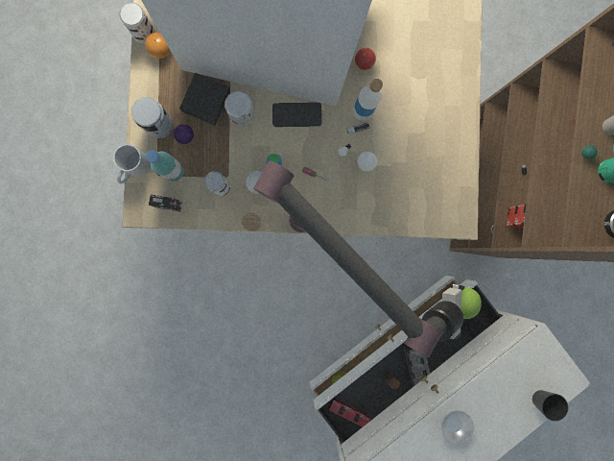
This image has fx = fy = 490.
Along the optical axis, the spot at pixel <462, 253> is offset behind the bottle @ <165, 165> by 4 feet.
The range from the camera to the phone @ <296, 114> is 5 feet.
Measured from the camera, the can @ <240, 109> is 4 feet away.
The distance from the spot at pixel <369, 58> to the bottle @ <165, 165> is 2 feet.
The distance from the camera to the spot at pixel <359, 57> comes out to 5 feet.
Checking the spot at pixel <17, 226> against the spot at pixel <351, 78>, the one with less depth is the spot at pixel <351, 78>.
In camera coordinates, the spot at pixel <361, 162> has a depth of 5 feet.
From where the picture was taken, the spot at pixel <240, 76> is about 5 feet away.
